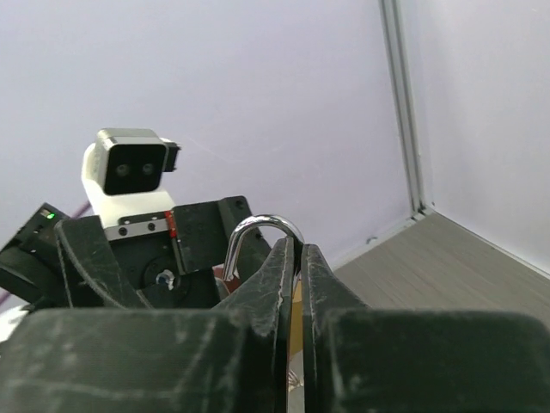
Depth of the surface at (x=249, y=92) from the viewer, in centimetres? Maybe 69.0 centimetres.
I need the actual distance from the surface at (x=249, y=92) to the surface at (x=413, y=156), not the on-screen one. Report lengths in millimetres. Best guess: 426 millimetres.
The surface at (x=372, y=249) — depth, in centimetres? The surface at (x=372, y=249) sits about 85.4 centimetres away.
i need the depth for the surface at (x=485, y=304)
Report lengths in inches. 25.1 inches or so.
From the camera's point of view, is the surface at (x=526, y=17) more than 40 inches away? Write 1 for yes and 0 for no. 0
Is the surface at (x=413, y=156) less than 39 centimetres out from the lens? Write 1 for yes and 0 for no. 0
